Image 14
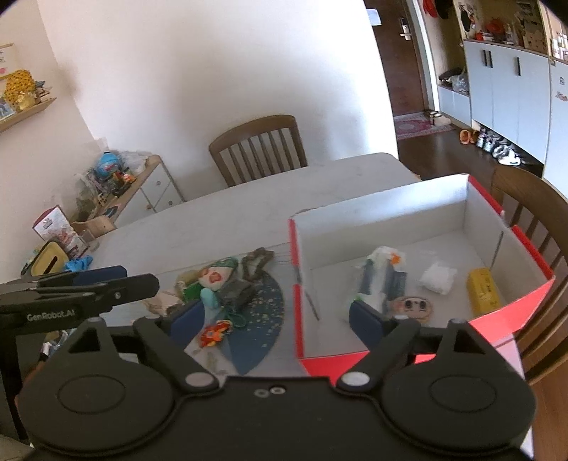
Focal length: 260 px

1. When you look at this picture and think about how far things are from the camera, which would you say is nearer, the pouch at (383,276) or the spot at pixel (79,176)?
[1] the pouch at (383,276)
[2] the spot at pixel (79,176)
[1] the pouch at (383,276)
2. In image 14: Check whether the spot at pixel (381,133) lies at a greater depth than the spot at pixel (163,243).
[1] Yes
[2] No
[1] Yes
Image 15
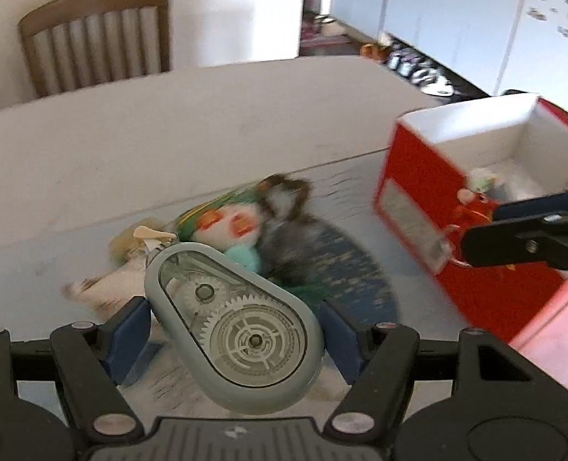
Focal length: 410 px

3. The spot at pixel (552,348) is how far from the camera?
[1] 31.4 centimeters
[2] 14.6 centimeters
[1] 31.4 centimeters
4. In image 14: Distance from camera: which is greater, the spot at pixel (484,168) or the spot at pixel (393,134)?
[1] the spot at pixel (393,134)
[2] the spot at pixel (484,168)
[2] the spot at pixel (484,168)
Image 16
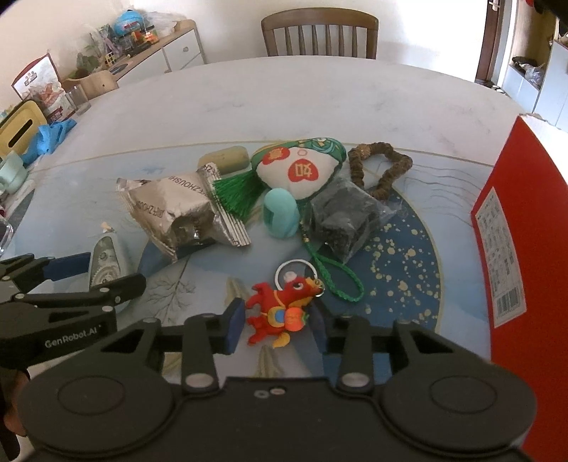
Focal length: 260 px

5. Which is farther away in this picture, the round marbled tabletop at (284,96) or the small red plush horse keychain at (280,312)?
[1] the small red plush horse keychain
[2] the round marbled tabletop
[2] the round marbled tabletop
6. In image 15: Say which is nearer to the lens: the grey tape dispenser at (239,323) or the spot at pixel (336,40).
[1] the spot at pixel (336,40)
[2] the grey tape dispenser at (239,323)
[2] the grey tape dispenser at (239,323)
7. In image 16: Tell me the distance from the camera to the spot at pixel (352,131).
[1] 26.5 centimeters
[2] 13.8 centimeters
[1] 26.5 centimeters
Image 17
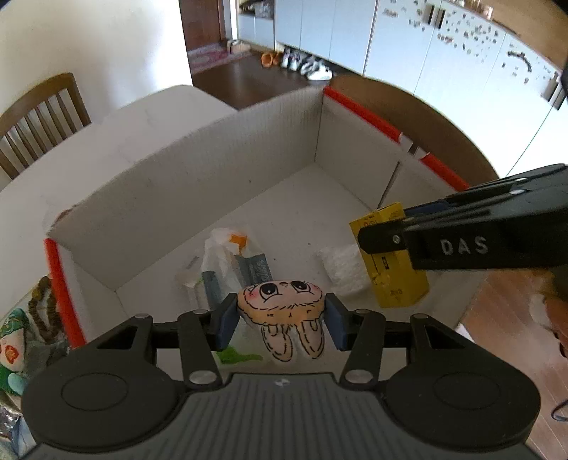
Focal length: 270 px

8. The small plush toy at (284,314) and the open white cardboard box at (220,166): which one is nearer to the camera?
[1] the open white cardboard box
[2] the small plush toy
[2] the small plush toy
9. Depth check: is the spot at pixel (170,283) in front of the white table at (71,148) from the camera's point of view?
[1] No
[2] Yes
[2] Yes
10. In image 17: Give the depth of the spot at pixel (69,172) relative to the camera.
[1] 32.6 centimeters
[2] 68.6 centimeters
[1] 32.6 centimeters
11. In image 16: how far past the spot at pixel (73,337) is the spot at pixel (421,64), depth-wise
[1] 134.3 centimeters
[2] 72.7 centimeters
[2] 72.7 centimeters
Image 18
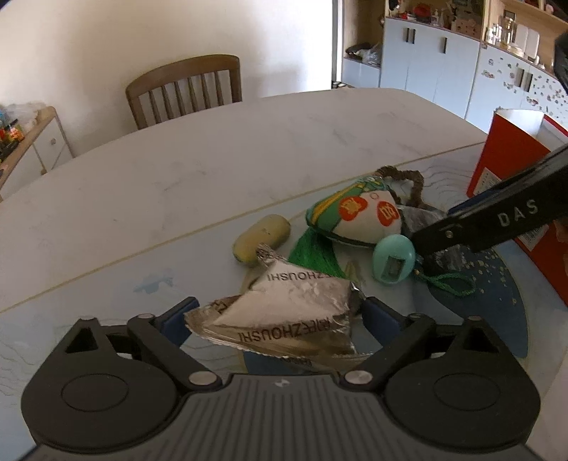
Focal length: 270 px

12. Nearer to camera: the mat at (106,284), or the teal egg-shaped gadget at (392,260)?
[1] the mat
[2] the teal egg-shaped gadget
[2] the teal egg-shaped gadget
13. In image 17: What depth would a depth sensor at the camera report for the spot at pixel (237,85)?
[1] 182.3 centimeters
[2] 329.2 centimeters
[1] 182.3 centimeters
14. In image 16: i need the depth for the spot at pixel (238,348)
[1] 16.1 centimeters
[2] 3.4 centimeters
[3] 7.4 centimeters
[1] 16.1 centimeters
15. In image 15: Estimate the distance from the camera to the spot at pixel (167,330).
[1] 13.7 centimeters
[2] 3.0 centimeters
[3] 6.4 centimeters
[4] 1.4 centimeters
[1] 13.7 centimeters
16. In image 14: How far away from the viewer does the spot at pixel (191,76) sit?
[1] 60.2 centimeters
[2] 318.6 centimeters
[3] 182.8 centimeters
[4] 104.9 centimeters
[4] 104.9 centimeters
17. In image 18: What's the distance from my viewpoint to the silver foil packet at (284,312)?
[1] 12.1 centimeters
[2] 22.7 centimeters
[1] 12.1 centimeters
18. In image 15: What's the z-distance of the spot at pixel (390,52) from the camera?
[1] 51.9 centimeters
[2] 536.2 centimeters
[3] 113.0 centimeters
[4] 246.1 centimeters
[4] 246.1 centimeters
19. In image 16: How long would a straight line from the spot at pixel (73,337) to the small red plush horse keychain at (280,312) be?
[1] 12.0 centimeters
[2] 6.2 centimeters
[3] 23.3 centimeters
[1] 12.0 centimeters
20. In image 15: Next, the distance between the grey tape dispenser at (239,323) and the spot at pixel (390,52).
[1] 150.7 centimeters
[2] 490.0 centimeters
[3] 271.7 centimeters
[3] 271.7 centimeters
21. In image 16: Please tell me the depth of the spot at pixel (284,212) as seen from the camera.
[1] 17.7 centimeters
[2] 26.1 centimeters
[1] 17.7 centimeters
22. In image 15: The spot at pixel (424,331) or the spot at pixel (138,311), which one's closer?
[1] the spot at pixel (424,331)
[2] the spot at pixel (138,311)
[2] the spot at pixel (138,311)
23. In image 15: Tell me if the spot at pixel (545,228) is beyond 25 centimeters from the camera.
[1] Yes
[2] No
[2] No
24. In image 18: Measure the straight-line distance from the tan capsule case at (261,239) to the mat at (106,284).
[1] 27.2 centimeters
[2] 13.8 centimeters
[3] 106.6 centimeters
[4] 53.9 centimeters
[2] 13.8 centimeters
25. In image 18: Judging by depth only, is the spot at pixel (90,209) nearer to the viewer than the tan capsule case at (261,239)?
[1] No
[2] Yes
[1] No
